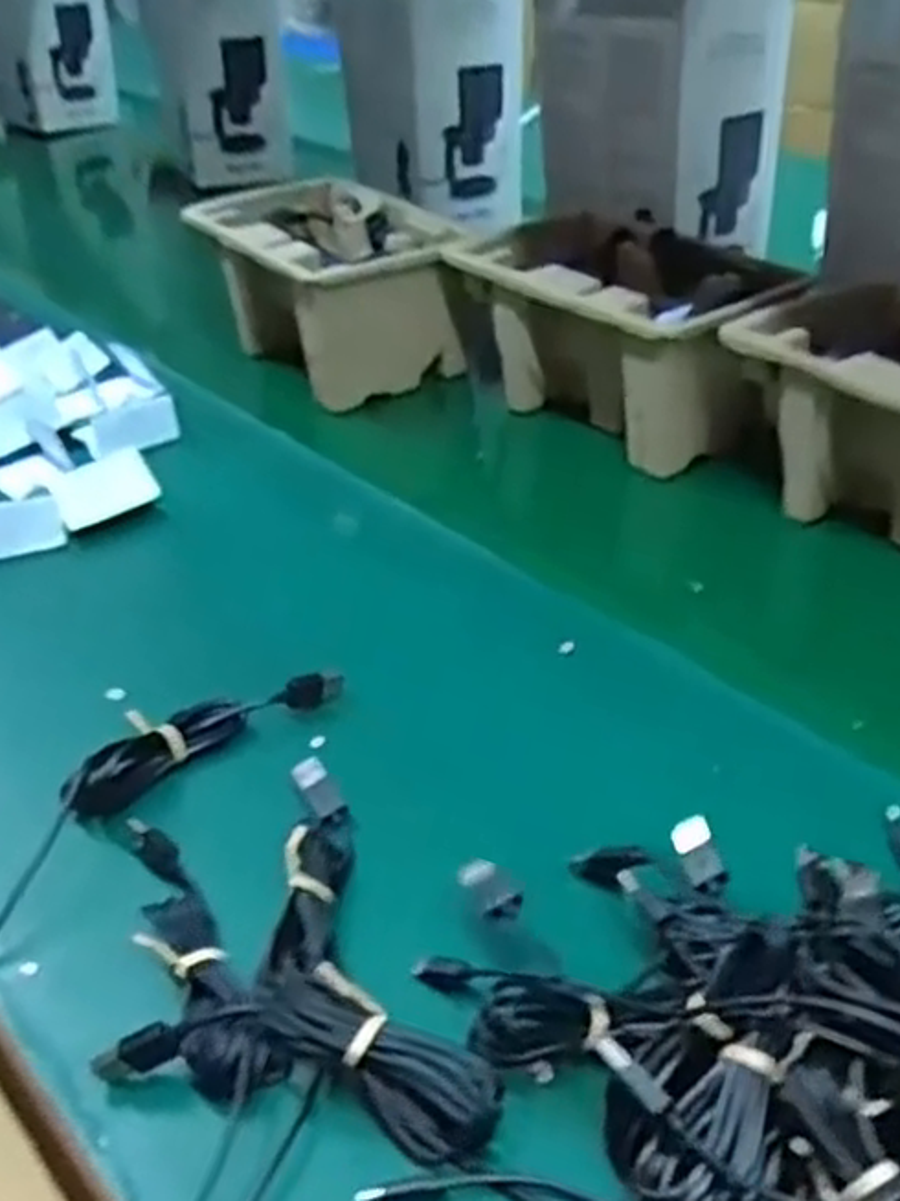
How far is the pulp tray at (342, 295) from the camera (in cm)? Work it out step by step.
Edge pixels: (198, 232), (465, 232)
Real size ≈ 21.1 cm
Size in the image = 465 - 198 = 267 px
Focal length ≈ 1240 px
Distance = focal length * real size / size in the image = 1240 * 21.1 / 267 = 98.0 cm
